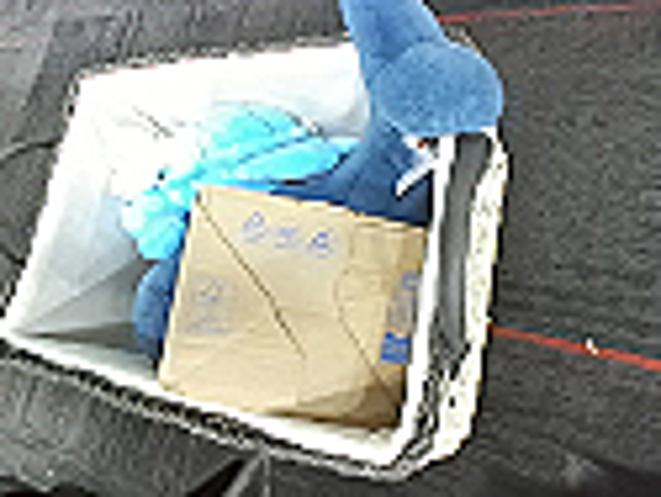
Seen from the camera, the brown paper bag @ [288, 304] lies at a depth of 29.2 cm.
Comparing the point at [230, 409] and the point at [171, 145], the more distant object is the point at [171, 145].
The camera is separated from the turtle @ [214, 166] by 38.1 cm.
